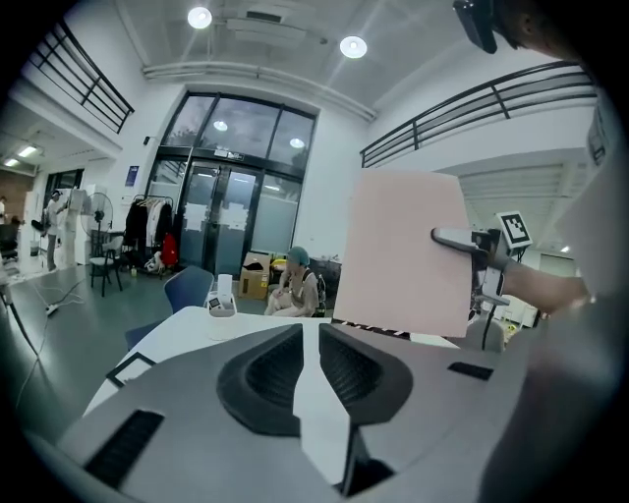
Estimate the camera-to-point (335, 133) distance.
It's roughly 3.12 m from the lens.
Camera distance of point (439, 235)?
Roughly 0.22 m.
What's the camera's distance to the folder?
0.24 m or so.
